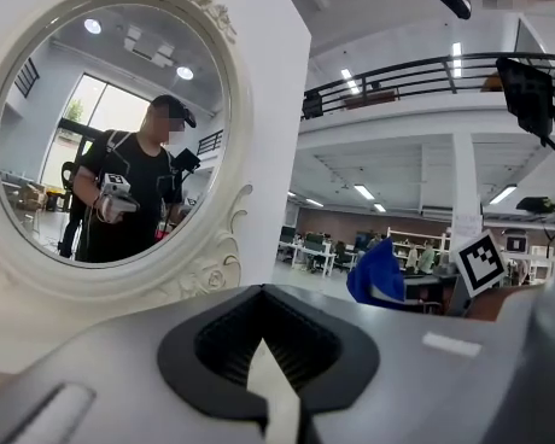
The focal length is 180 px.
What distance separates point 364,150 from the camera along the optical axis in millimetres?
2664

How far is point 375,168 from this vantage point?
10.885 ft

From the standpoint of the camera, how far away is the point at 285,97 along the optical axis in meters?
0.515

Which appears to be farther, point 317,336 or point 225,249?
point 225,249

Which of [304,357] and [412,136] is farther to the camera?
[412,136]

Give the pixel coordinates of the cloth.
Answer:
[377, 276]

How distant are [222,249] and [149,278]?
0.525ft

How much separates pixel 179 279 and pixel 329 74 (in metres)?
5.493

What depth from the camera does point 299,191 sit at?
4.513 metres

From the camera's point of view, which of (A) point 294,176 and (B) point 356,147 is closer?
(B) point 356,147

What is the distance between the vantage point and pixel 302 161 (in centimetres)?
356.8

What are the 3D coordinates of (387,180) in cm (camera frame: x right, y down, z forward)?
(249.6, -87.6, 374.2)

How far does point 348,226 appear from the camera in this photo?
5.656m

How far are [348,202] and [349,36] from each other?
434.7 cm

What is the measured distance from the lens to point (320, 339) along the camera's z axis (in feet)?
0.229

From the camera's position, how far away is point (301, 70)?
1.919 feet

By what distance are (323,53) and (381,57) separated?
141.6 cm

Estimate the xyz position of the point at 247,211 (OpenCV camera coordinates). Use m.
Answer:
(-0.071, -0.024, 0.434)
